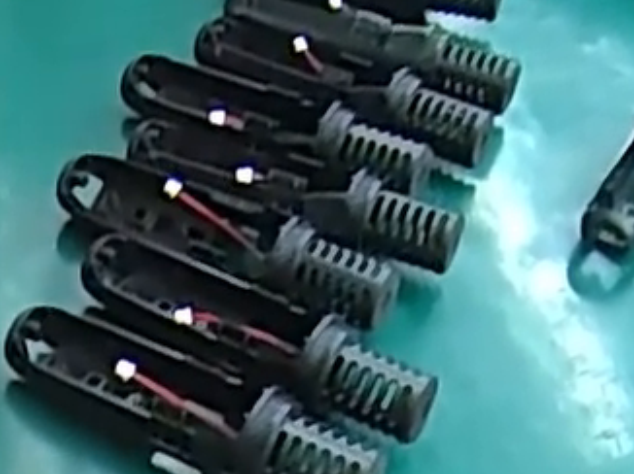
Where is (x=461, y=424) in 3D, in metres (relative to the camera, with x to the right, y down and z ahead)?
(0.046, 0.060, 0.405)

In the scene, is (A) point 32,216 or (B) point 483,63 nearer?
(A) point 32,216

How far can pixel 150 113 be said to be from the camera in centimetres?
48.1

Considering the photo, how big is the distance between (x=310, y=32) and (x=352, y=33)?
0.018 meters

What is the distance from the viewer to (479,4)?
54.4 centimetres

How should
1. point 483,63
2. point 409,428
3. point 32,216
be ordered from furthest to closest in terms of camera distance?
point 483,63, point 32,216, point 409,428

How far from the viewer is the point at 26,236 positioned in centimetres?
44.3

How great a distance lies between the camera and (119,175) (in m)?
0.449

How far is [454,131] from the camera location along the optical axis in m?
0.478

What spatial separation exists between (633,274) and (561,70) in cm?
11.1

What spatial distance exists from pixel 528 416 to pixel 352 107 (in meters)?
0.131

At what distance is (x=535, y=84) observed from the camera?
0.529 metres

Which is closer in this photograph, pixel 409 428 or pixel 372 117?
pixel 409 428

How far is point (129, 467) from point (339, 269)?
3.62 inches

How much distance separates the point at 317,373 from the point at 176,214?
0.099m

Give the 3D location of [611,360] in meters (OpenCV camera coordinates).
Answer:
(0.101, 0.042, 0.433)

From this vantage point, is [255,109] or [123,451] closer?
[123,451]

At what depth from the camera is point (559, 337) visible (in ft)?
1.435

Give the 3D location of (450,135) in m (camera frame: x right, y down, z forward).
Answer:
(0.050, -0.039, 0.478)

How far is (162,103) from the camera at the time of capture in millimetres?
482

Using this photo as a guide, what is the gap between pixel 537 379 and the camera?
424mm

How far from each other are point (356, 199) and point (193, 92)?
0.091 metres

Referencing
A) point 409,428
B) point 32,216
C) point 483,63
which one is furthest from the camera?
point 483,63
